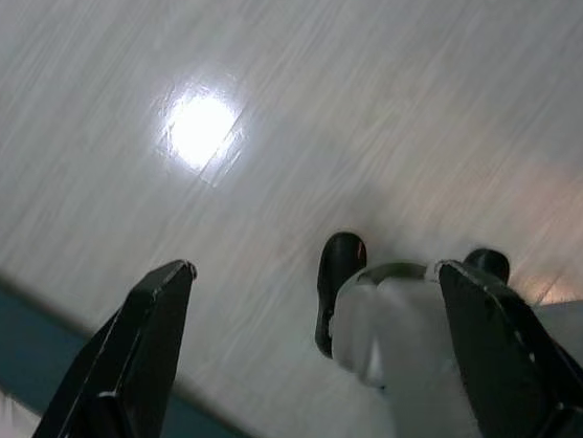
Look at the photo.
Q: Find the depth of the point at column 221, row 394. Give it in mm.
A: about 656 mm
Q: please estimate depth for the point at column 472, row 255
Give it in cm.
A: about 62.5 cm
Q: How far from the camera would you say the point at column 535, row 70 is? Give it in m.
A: about 0.596 m
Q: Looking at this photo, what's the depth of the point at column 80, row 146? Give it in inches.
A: about 24.7 in
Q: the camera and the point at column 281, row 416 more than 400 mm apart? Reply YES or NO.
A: YES
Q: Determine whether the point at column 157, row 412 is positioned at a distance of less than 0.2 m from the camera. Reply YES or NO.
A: YES
